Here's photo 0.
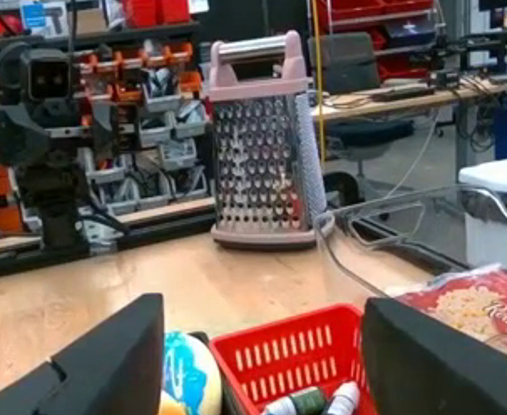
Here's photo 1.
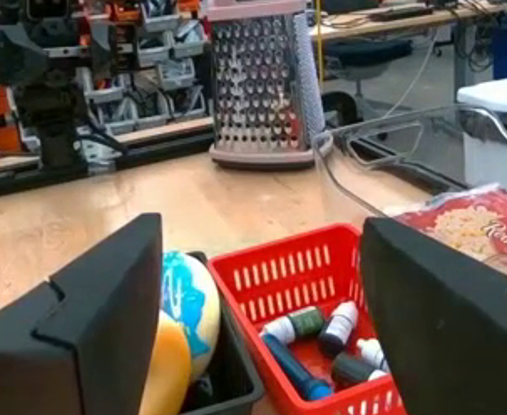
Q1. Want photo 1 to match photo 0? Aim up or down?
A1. Up.

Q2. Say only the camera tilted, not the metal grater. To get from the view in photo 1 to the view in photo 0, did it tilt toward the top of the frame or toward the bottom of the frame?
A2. Toward the top of the frame.

